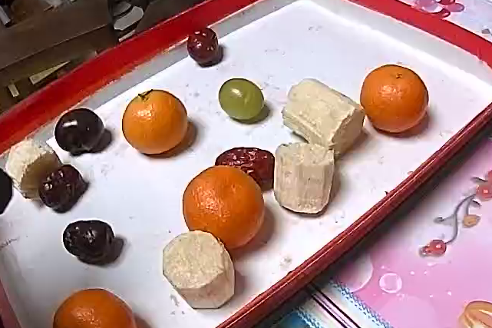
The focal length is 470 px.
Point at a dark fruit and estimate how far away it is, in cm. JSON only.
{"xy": [62, 188], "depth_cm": 24.5}
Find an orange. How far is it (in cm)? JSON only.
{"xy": [224, 202], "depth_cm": 19.6}
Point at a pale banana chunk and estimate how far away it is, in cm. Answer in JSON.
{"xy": [322, 115], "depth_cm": 22.6}
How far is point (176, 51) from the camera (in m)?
0.33
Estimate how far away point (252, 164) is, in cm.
22.6
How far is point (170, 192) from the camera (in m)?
0.25
